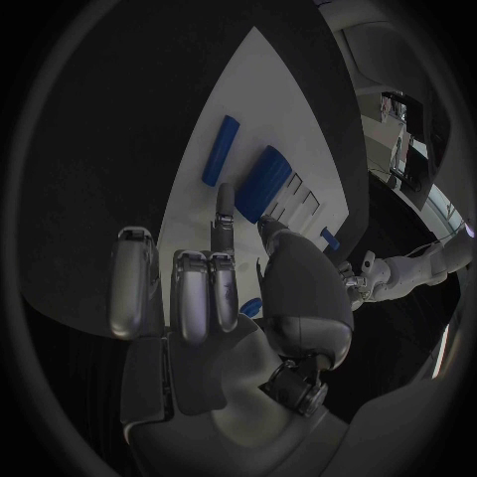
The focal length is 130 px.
The block @ (262, 183) is roughly 3.1 cm across.
The depth of the block @ (262, 183) is 12.0 cm.
